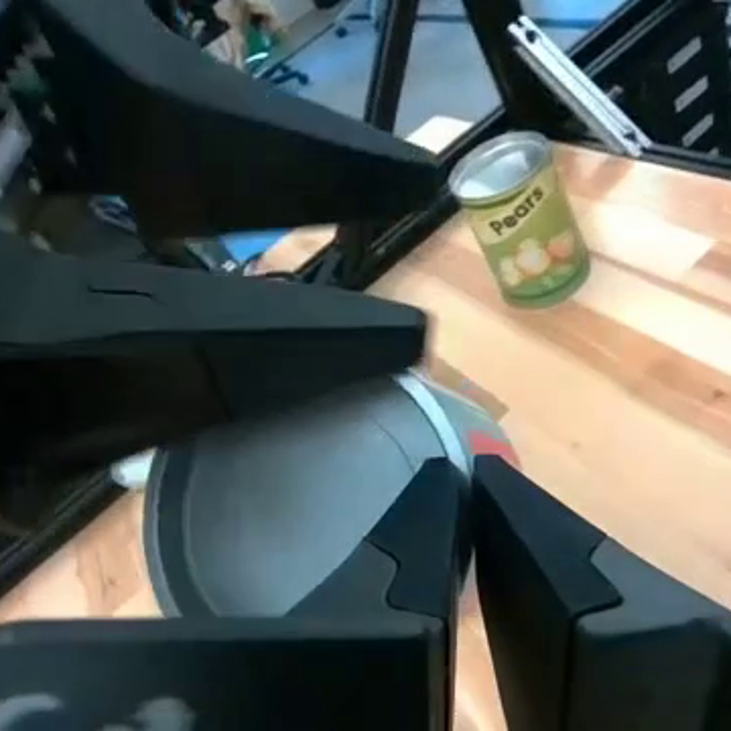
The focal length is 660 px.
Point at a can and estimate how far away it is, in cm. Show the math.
Pixel: (506, 185)
Opposite edges: (489, 143), (564, 299)
Apparent size = √((564 - 489)² + (299 - 143)²) = 173 px
Actual size ≈ 11.6 cm
Distance from the camera = focal length · actual size / apparent size = 660 · 11.6 / 173 = 44.3 cm
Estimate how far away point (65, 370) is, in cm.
10.3
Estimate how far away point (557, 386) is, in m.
0.411
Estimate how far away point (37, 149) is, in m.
0.133
